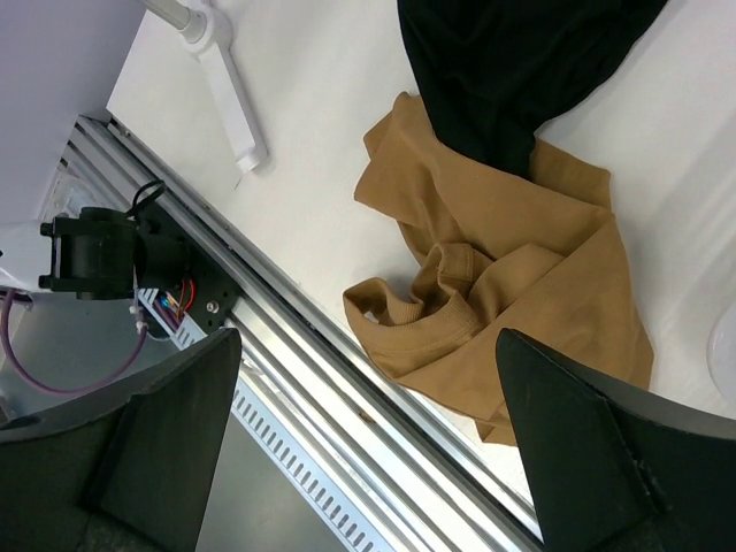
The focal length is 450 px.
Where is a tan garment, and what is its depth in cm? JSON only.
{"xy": [518, 253], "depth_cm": 30.6}
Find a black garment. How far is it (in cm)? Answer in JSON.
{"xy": [501, 66], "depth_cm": 32.7}
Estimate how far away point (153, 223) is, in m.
0.557
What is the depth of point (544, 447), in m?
0.110
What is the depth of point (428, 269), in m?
0.359
